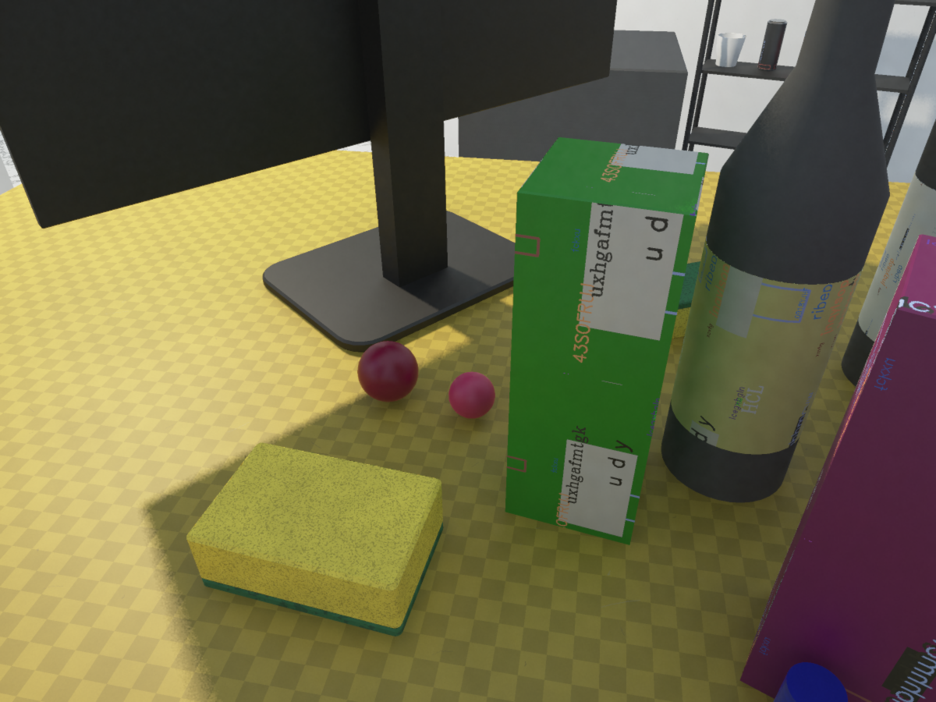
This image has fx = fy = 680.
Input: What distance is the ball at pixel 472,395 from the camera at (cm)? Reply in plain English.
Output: The ball at pixel 472,395 sits about 45.1 cm away.
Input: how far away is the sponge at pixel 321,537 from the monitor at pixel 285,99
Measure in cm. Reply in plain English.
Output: They're about 31.0 cm apart.
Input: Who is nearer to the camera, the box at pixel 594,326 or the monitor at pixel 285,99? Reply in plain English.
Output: That's the box.
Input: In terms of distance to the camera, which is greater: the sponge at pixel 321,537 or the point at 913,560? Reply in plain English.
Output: It would be the sponge at pixel 321,537.
